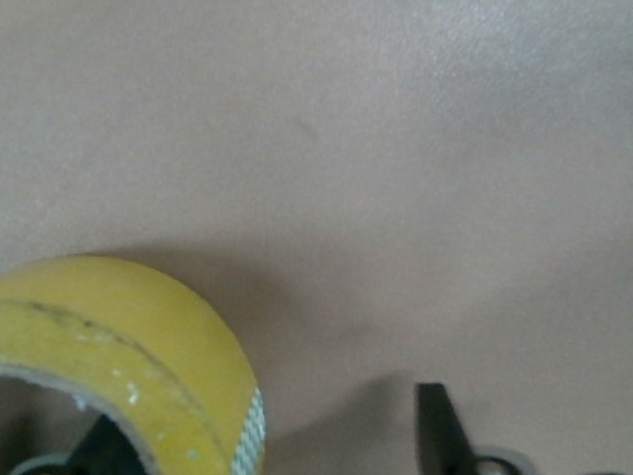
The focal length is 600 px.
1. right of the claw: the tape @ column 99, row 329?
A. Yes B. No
B
